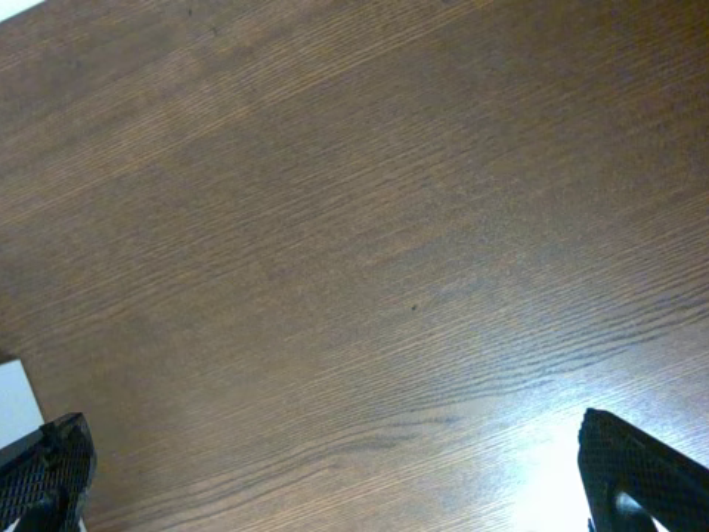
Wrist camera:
How far does the spot at x=341, y=327 sit from the spot at x=307, y=104 in centimetres? A rough figure will do. Answer in JSON.
=> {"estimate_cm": 17}
how far is the spot at x=578, y=101 from the spot at x=149, y=333 in real life
Report lengths in centimetres. A rough figure will do. Answer in JSON.
=> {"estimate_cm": 37}
Tell me how far it is between the spot at x=497, y=418 and the spot at x=396, y=296. Report lengths in centimetres. A rough figure will do. Answer in JSON.
=> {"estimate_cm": 12}
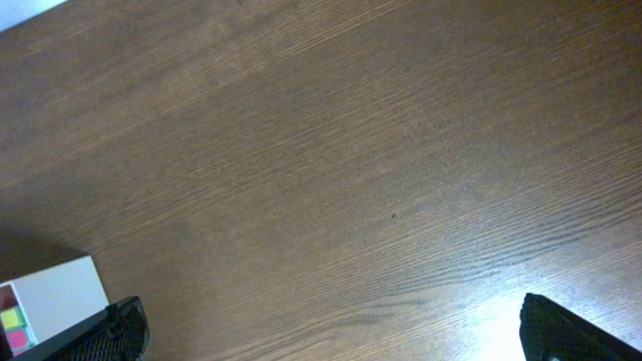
How far does the spot at x=315, y=185 sit from the spot at x=110, y=231 in centimetres? A rough figure will do. Answer in JSON.
=> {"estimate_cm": 22}
how far is the spot at x=458, y=236 from the spot at x=578, y=201 in real life
Report lengths in centimetres. A rough figure will do. Answer in JSON.
=> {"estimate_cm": 12}
Tell me how far it is between the spot at x=81, y=196 and the spot at x=68, y=92. Report lengths in centimetres. A rough figure will do. Answer in JSON.
=> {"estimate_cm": 11}
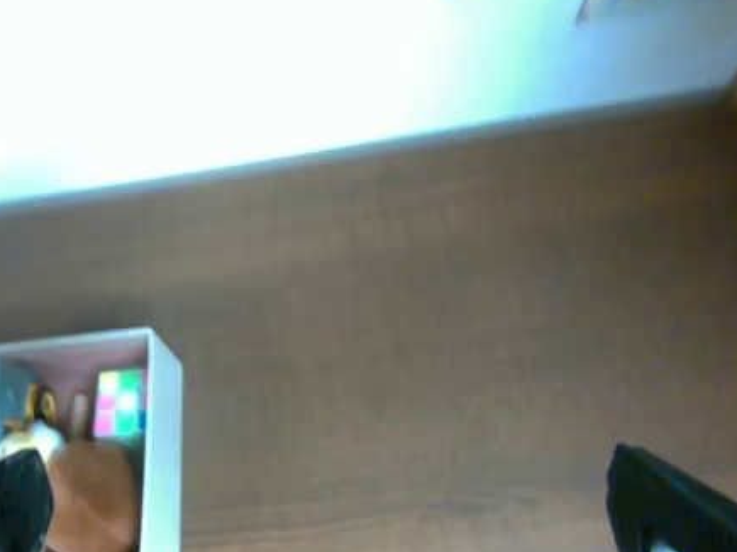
How far does the spot at x=11, y=143 sit from the spot at x=104, y=461 in centimetres? A rough figure will do. Answer in JSON.
=> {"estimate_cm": 36}
how far is the spot at x=27, y=44 from the spot at x=354, y=115 in real life
Report lengths in centimetres. A rough figure will do. Answer in JSON.
=> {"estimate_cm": 33}
Tell me how far it is between the spot at x=568, y=341 and the spot at x=510, y=227. Report lengths in centimetres. A rough figure will do. Answer in JSON.
=> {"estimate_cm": 14}
